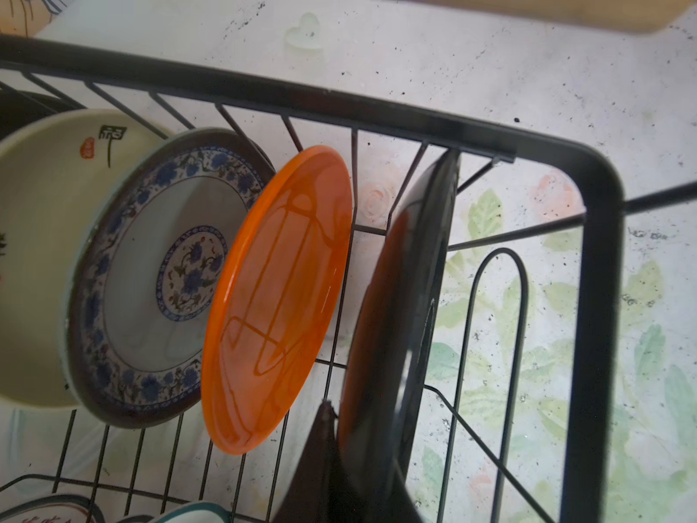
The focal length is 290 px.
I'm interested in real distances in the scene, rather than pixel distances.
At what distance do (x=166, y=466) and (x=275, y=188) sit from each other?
0.839ft

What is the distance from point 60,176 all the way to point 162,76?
0.075 m

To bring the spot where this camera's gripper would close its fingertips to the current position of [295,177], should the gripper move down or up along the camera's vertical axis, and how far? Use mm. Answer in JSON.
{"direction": "up", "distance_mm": 82}

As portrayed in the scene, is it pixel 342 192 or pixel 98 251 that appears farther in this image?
pixel 342 192

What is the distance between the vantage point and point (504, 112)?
0.249 m

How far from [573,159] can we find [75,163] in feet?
0.665

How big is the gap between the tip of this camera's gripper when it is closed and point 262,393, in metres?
0.077

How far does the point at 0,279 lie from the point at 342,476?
0.154 m

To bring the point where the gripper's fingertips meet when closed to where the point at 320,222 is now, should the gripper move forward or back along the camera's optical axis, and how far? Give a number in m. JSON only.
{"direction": "forward", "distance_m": 0.071}

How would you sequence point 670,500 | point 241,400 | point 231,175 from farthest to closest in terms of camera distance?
point 670,500
point 231,175
point 241,400

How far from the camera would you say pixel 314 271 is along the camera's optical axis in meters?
0.178

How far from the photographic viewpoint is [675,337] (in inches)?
9.40

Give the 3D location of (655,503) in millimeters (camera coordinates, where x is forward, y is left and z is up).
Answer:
(235, -238, -174)

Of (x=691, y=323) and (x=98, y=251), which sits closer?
(x=98, y=251)

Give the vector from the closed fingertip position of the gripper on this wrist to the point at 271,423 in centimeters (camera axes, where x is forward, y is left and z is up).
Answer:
(7.2, 4.2, -3.7)

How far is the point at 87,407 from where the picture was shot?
111mm

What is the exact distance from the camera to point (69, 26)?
0.861 feet

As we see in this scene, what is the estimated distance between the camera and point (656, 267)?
0.791 ft

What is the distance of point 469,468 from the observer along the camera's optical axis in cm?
23.9

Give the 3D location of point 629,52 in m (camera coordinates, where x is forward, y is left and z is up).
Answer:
(0.248, -0.242, 0.168)

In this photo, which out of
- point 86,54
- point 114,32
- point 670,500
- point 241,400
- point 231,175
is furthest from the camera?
point 114,32

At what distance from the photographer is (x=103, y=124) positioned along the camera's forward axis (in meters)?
0.136

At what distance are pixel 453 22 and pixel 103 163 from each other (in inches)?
11.19

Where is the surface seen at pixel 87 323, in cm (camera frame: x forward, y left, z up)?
(11.0, 9.7, -2.1)

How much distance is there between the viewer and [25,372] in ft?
0.426

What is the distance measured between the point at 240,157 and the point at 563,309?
0.870 ft

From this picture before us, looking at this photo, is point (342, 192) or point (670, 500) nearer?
point (342, 192)
